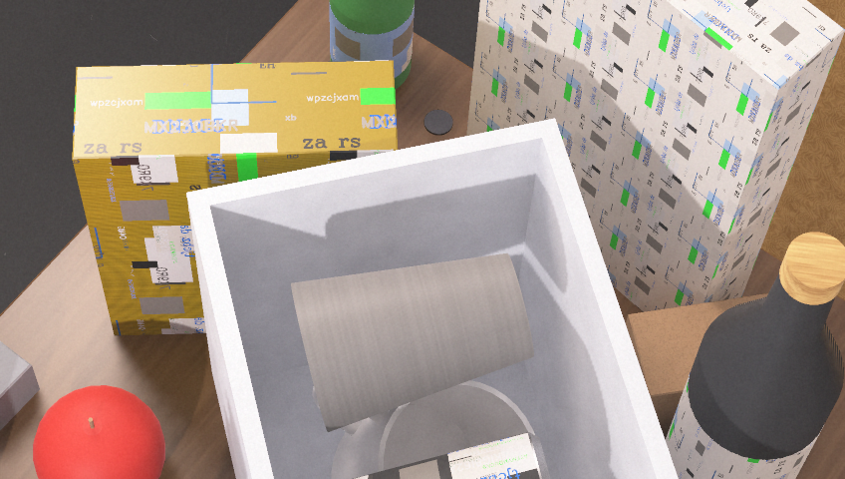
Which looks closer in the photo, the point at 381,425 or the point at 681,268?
the point at 381,425

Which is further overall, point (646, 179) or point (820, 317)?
point (646, 179)

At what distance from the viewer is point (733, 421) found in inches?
39.06

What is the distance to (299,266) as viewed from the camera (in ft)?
3.559

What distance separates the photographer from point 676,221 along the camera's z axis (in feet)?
3.672

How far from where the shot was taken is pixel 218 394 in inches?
45.66

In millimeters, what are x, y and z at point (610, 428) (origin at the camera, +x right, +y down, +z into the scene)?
(98, 99, 1012)

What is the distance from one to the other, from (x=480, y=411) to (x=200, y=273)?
17.3 cm

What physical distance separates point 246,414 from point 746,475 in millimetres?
279

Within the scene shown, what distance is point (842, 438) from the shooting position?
1190 millimetres

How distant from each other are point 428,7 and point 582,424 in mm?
1456

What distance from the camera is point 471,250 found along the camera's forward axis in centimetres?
112.2

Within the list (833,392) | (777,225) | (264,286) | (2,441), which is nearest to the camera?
(833,392)

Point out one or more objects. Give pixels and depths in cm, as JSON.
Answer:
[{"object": "coin", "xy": [437, 122], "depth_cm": 128.9}, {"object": "cup", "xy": [409, 332], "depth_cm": 96.5}]

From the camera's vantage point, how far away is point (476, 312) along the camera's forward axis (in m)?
0.970

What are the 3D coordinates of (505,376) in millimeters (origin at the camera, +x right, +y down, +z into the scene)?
(52, 85, 1199)

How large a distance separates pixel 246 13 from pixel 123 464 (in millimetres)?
1423

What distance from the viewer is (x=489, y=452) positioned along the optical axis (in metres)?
0.958
